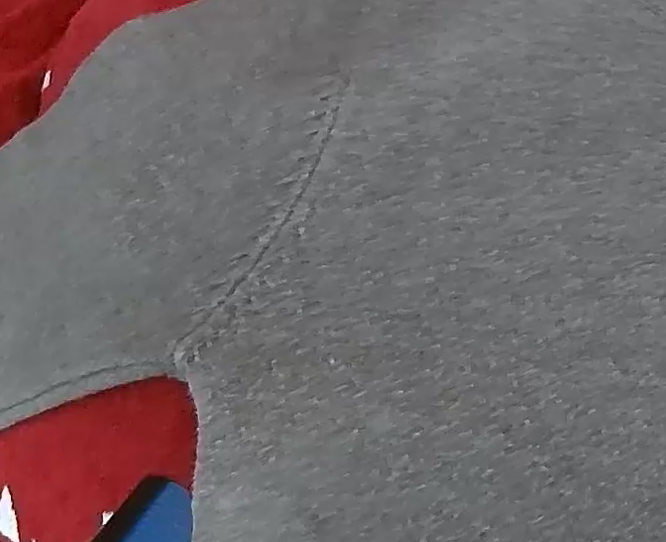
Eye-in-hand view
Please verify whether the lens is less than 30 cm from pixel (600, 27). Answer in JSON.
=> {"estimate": true}
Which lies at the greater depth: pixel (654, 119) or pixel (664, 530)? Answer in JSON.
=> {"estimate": "pixel (654, 119)"}
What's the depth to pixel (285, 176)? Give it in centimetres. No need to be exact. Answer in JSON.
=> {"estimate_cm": 20}
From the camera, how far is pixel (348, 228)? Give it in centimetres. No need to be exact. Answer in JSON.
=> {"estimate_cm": 19}
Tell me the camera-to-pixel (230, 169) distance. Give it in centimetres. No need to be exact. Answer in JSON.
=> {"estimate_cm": 20}
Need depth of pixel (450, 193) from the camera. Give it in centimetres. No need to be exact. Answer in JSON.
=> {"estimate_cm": 18}
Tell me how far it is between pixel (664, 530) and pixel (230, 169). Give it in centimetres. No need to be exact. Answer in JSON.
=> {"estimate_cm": 18}
